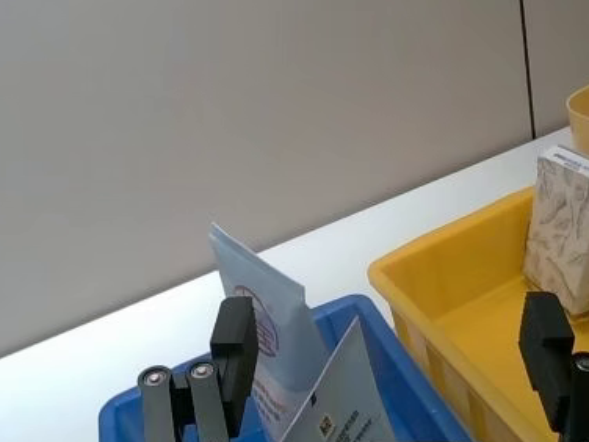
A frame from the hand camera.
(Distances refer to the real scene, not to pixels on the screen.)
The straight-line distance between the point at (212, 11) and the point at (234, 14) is 1.8 centimeters.
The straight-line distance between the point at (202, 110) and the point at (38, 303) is 23.4 centimeters.
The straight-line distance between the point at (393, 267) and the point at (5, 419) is 32.9 centimeters.
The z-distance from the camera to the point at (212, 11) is 51.6 centimeters.
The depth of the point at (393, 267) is 41.6 centimeters.
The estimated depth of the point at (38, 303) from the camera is 59.4 centimeters.
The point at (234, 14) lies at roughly 52.2 centimeters from the camera.
